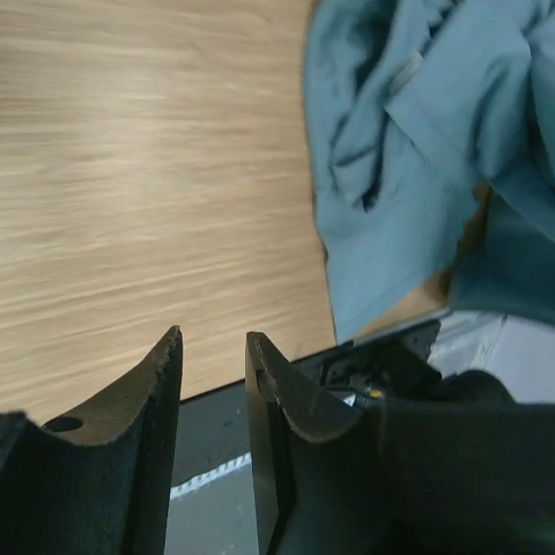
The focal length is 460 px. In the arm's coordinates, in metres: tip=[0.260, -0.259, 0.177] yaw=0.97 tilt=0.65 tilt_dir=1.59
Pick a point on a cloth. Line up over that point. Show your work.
Cloth: at (419, 93)
Where the gripper would land: (73, 196)
Gap right in the picture ≈ 0.265 m
Gap up in the picture ≈ 0.043 m
Picture right, in the arm's axes = (cos(yaw), sin(yaw)) = (cos(0.97), sin(0.97)) = (0.565, 0.825)
Picture up, in the arm's axes = (-sin(yaw), cos(yaw)) = (-0.825, 0.565)
Move = gap right × picture right + gap up × picture up = 0.265 × (0.565, 0.825) + 0.043 × (-0.825, 0.565) = (0.114, 0.243) m
New position = tip + move = (0.260, -0.259) + (0.114, 0.243) = (0.374, -0.016) m
Distance to move = √(0.114² + 0.243²) = 0.268 m
Lined up to begin with (within 0.02 m)? 0.268 ≥ 0.02, so no
